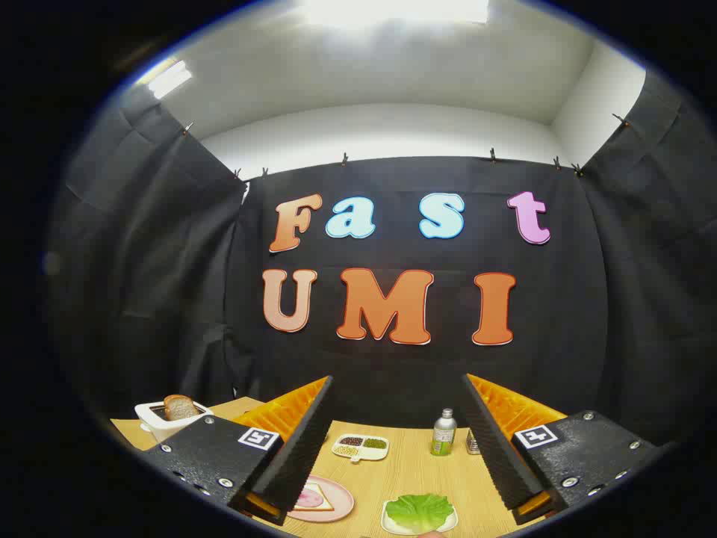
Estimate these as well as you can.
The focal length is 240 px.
the spot at x=464, y=182 camera range: 101.4 cm
depth to the spot at x=577, y=186: 82.5 cm
depth at the spot at x=495, y=223: 88.9 cm
